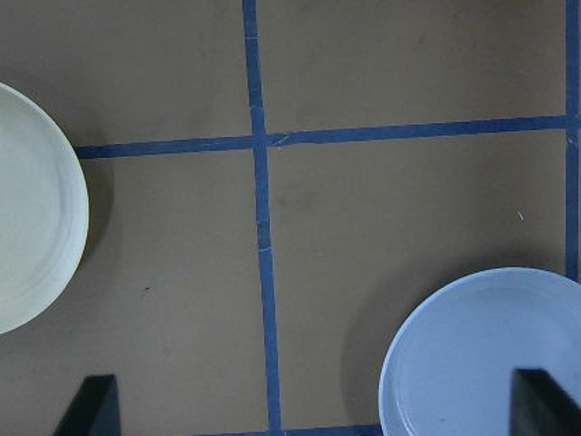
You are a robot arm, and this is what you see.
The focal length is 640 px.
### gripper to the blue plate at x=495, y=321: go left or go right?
My answer: right.

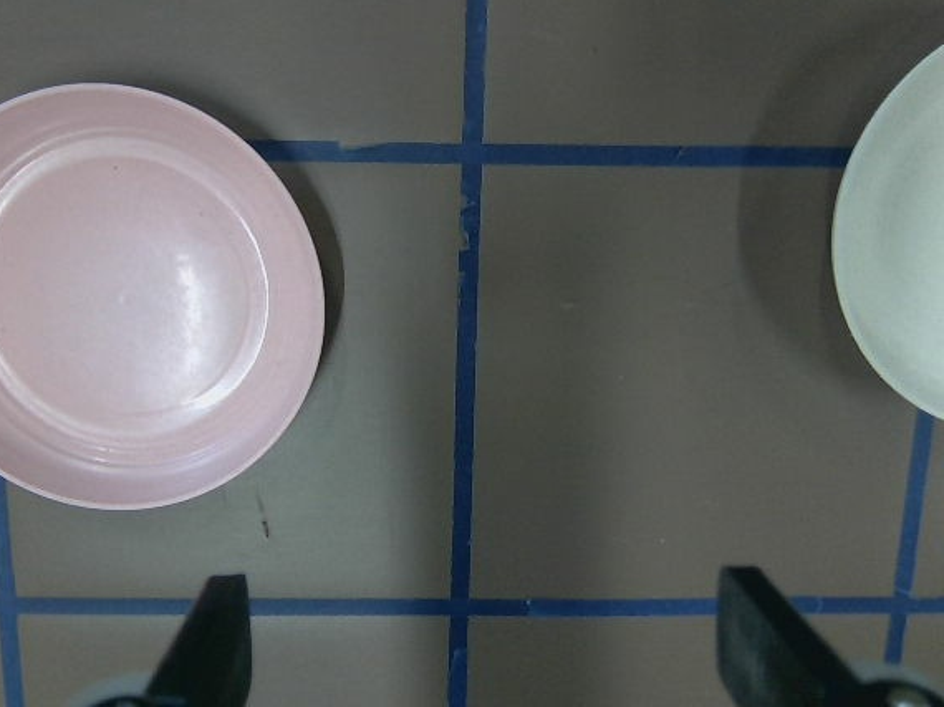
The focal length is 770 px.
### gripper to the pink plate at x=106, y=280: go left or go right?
My answer: left.

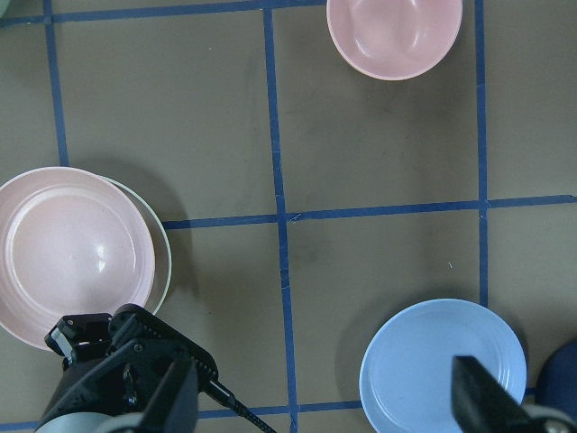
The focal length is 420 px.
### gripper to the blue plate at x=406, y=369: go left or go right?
My answer: right.

